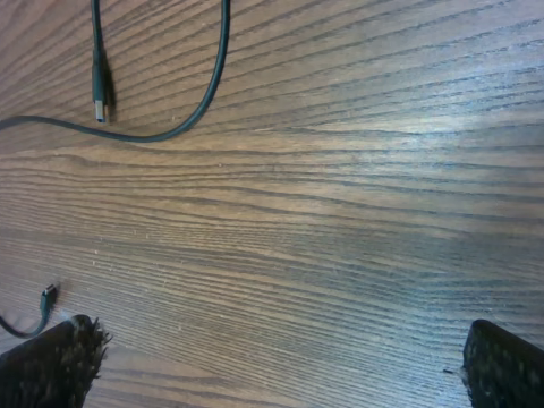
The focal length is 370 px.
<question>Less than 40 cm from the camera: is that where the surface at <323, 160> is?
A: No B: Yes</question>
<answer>B</answer>
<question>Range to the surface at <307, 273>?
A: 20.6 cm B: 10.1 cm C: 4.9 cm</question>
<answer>A</answer>
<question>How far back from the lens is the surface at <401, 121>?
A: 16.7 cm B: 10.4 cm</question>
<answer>A</answer>
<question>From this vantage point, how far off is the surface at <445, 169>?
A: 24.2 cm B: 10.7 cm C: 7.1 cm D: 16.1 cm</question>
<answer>D</answer>
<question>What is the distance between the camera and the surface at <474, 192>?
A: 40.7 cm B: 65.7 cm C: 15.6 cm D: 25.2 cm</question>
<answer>C</answer>
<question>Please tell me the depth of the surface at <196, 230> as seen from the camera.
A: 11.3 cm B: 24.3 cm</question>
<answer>B</answer>
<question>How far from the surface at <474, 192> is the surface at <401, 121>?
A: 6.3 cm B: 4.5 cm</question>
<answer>B</answer>
